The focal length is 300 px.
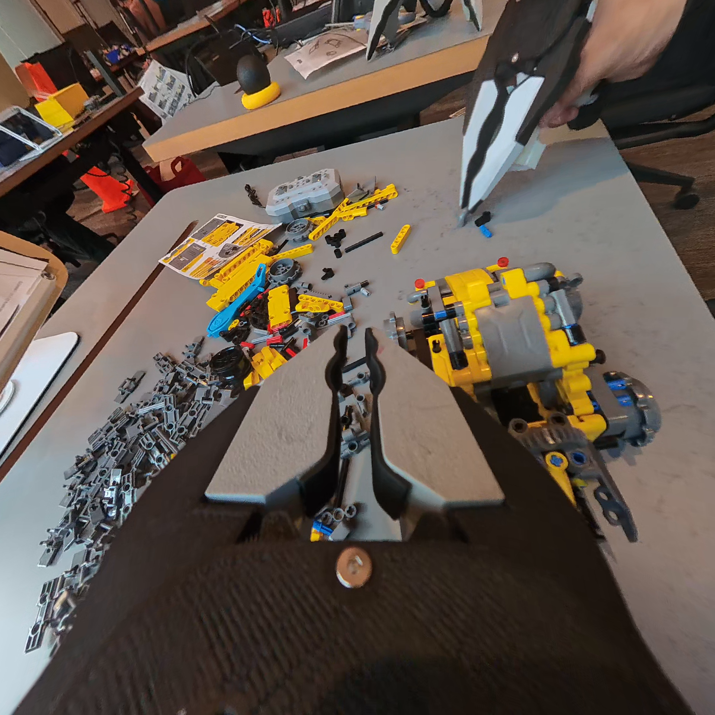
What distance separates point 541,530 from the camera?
5.8 cm

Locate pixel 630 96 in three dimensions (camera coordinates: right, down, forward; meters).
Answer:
(0.687, -0.657, 0.756)

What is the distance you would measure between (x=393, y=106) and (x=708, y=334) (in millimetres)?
512

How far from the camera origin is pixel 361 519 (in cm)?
18.7

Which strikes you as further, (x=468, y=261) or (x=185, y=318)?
(x=185, y=318)

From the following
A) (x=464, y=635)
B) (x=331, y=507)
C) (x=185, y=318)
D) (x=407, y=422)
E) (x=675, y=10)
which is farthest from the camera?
(x=185, y=318)

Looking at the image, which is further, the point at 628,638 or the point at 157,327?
the point at 157,327

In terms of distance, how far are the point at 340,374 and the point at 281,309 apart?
21.9 centimetres

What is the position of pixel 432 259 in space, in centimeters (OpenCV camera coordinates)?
(7.5, -9.8, 29.9)

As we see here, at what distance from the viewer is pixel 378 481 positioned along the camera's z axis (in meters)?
0.075

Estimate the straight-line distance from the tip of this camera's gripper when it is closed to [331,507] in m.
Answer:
0.118

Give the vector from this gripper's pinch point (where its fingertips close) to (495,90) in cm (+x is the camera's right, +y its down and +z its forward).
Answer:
(12.1, -21.8, 11.0)

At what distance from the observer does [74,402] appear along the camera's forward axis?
33.2 centimetres

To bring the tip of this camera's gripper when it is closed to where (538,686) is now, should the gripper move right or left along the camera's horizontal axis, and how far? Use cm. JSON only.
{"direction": "right", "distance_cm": 2.4}

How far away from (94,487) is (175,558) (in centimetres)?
27.9

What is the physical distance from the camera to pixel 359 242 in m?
0.344

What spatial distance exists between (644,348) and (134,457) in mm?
386

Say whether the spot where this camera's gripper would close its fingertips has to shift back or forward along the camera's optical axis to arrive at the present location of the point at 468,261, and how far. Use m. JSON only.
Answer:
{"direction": "forward", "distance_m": 0.133}

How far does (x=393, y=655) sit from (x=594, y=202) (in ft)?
1.225

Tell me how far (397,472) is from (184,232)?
58.5cm

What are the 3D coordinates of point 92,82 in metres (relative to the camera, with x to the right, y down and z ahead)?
(-2.715, -2.826, 3.079)

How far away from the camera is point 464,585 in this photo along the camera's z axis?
4.8 cm

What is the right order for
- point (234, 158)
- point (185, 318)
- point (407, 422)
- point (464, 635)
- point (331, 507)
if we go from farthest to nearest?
point (234, 158) → point (185, 318) → point (331, 507) → point (407, 422) → point (464, 635)

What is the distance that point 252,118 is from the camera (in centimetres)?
51.0

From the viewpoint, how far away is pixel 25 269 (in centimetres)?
35.5

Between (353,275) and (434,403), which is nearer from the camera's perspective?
(434,403)

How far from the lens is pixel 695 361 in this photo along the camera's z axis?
183 mm
